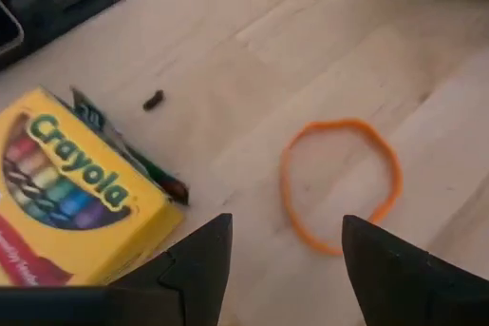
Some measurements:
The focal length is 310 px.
Prompt: my fingertips and the yellow Crayola crayon box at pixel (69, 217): how far apart?
Response: About 7.7 centimeters

